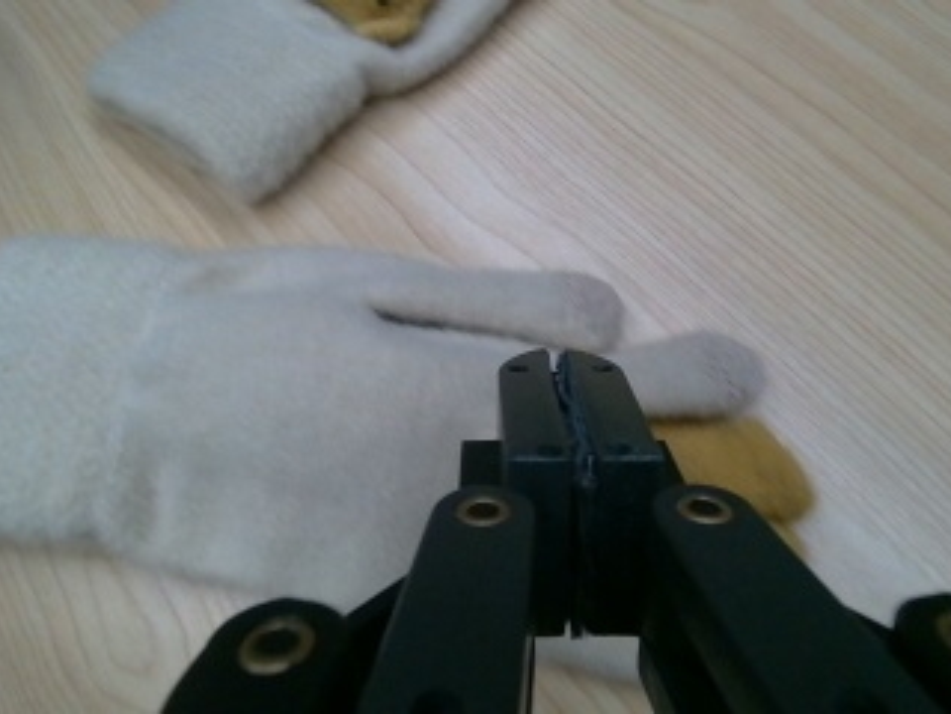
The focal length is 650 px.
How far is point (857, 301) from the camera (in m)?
0.17
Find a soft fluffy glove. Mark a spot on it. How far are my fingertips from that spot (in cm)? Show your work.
Where the fingertips would meet: pixel (552, 394), depth ≈ 11.2 cm
Soft fluffy glove: pixel (206, 409), depth ≈ 14.2 cm
Forward = object depth − fingertip depth = 14.2 − 11.2 = 3.0 cm
Right of the fingertips ≈ -7.4 cm
Down from the fingertips ≈ 0.5 cm
Total distance = √(forward² + right² + down²) = √(3.0² + (-7.4)² + 0.5²) = 8.0 cm
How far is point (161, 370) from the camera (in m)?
0.14
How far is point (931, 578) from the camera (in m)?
0.14
